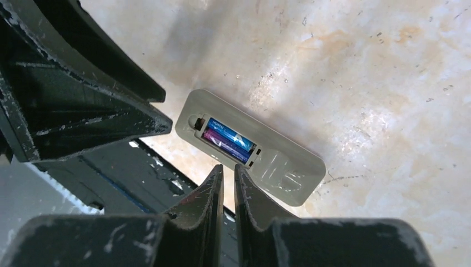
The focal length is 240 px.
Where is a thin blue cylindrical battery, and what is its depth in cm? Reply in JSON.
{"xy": [221, 129], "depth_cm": 20.1}
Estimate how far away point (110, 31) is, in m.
0.229
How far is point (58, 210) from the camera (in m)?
0.304
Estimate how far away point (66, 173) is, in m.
0.282
